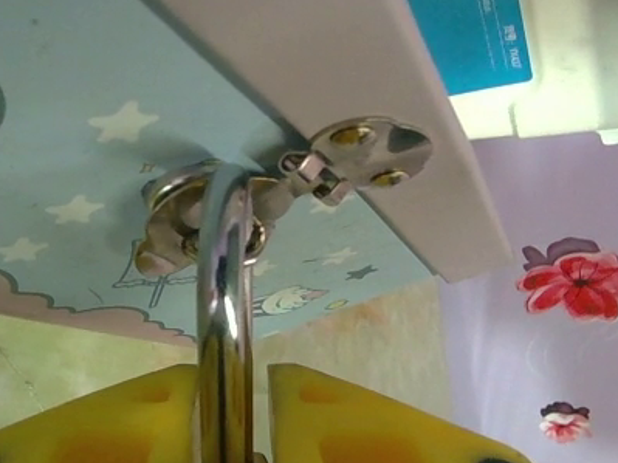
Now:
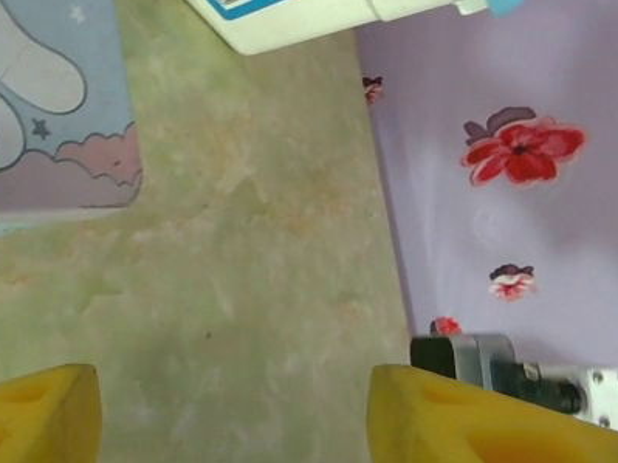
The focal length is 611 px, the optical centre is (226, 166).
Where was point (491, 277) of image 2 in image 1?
[542, 414]
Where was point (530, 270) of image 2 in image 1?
[585, 412]
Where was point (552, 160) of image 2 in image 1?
[614, 298]
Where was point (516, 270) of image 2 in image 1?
[570, 409]
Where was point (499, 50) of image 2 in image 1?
[564, 180]
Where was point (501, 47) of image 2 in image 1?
[565, 177]
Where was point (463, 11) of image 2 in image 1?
[605, 141]
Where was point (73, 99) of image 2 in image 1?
hidden
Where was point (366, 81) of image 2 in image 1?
hidden
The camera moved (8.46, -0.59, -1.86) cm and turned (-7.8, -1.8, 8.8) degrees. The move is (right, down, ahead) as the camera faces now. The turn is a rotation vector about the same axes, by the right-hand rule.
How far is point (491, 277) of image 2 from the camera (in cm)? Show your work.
Match in image 1: (542, 414)
Lens distortion: small
With the camera's turn undone = (542, 414) rotated by (7.8, 1.8, -8.8) degrees = (581, 275)
Shift in x = 581 - 491 = 90 px
Pixels from centre = 581 - 226 = 355 px
Depth = (focal length * move right - pixels from centre * move ahead) / shift = (611 * 8.46 - 355 * (-1.86)) / 90 = (5169.06 - (-660.3)) / 90 = 5829.36 / 90 = 64.8 cm
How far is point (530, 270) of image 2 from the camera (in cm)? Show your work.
Match in image 1: (585, 412)
Lens distortion: small
With the camera's turn undone = (585, 412) rotated by (7.8, 1.8, -8.8) degrees = (624, 267)
Shift in x = 624 - 530 = 94 px
Pixels from centre = 624 - 226 = 398 px
Depth = (focal length * move right - pixels from centre * move ahead) / shift = (611 * 8.46 - 398 * (-1.86)) / 94 = (5169.06 - (-740.28)) / 94 = 5909.34 / 94 = 62.9 cm
